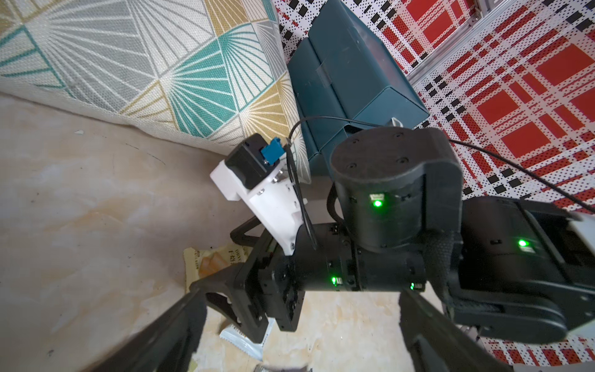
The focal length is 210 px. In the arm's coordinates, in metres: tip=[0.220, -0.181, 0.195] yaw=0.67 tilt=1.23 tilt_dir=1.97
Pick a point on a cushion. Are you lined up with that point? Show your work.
Cushion: pixel (145, 64)
Going straight down, the gripper lands at: (188, 335)
Offset right in the picture ~ -0.126 m
Offset up in the picture ~ 0.181 m
Picture right, in the arm's axes = (cos(yaw), sin(yaw)) = (cos(0.67), sin(0.67)) = (0.784, 0.621)
Picture up, in the arm's axes = (-sin(yaw), cos(yaw)) = (-0.621, 0.784)
Move = offset right * picture right + offset up * picture up = -0.126 * (0.784, 0.621) + 0.181 * (-0.621, 0.784) = (-0.211, 0.064) m
New position = tip + move = (0.220, -0.181) + (-0.211, 0.064) = (0.009, -0.117) m
Distance to move = sqrt((-0.211)**2 + 0.064**2) = 0.220 m
Lined up (within 0.02 m)? 0.220 >= 0.02, so no
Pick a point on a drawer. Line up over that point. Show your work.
Drawer: pixel (348, 73)
Going straight down, the gripper lands at: (188, 335)
Offset right in the picture ~ 0.089 m
Offset up in the picture ~ 0.307 m
Picture right, in the arm's axes = (cos(yaw), sin(yaw)) = (cos(0.67), sin(0.67)) = (0.784, 0.621)
Picture up, in the arm's axes = (-sin(yaw), cos(yaw)) = (-0.621, 0.784)
Move = offset right * picture right + offset up * picture up = 0.089 * (0.784, 0.621) + 0.307 * (-0.621, 0.784) = (-0.121, 0.296) m
New position = tip + move = (0.220, -0.181) + (-0.121, 0.296) = (0.099, 0.115) m
Distance to move = sqrt((-0.121)**2 + 0.296**2) = 0.320 m
Already lined up (within 0.02 m)? 0.320 >= 0.02, so no
